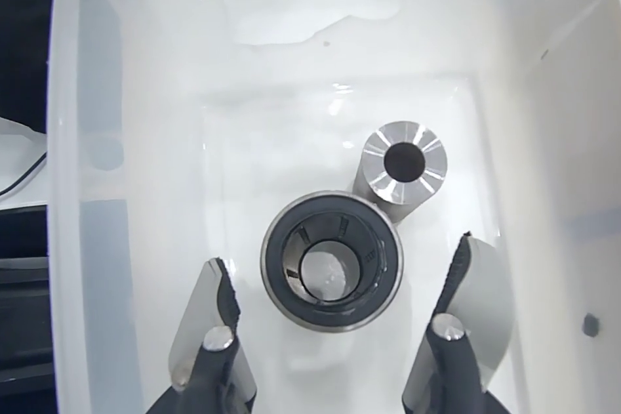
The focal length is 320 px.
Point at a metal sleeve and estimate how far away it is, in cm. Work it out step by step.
Pixel: (395, 186)
Edge pixels: (366, 140), (434, 193)
Apparent span = sqrt((434 - 366)^2 + (193 - 140)^2) = 86 px
Real span ≈ 3.8 cm
Distance = focal length * real span / apparent span = 320 * 3.8 / 86 = 14.1 cm
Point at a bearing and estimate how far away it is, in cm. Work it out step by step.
Pixel: (281, 276)
Edge pixels: (261, 257), (402, 265)
Apparent span = sqrt((402 - 261)^2 + (265 - 257)^2) = 141 px
Real span ≈ 5.0 cm
Distance = focal length * real span / apparent span = 320 * 5.0 / 141 = 11.3 cm
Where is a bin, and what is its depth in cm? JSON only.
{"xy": [559, 152], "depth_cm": 13.9}
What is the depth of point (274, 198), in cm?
18.6
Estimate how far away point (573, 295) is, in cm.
13.8
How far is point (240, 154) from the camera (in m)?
0.187
